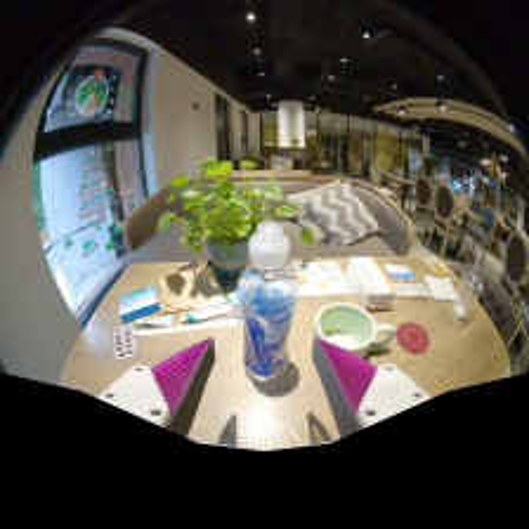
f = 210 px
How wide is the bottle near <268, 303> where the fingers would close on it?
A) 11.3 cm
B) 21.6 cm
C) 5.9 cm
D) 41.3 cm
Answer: C
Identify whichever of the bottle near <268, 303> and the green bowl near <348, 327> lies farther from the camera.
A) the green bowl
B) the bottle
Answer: A
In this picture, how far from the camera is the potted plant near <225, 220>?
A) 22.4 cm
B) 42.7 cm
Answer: B
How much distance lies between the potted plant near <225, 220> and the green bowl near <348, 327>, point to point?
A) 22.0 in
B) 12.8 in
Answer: B
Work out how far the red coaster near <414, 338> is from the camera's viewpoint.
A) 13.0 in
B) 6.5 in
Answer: A
